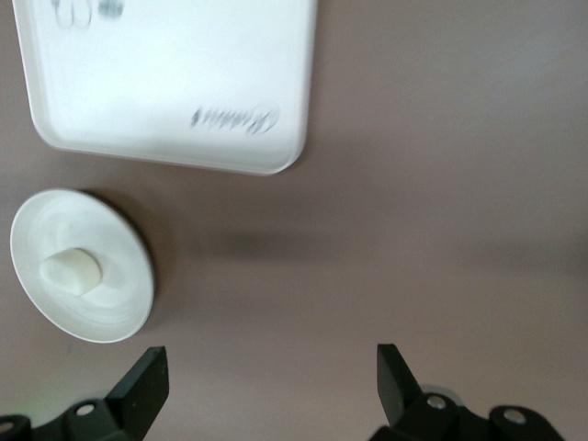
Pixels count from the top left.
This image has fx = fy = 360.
Could you estimate how far the plate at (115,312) is from the fingertips of the gripper?
=> 34.6cm
What's the remaining forward stroke to the tray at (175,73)?
=> 19.9cm
What planar nudge makes the fingers point straight at the tray?
=> left: 10.4cm, up: 18.0cm
The white lid sits on which side of the fingers, left or right?
=> left
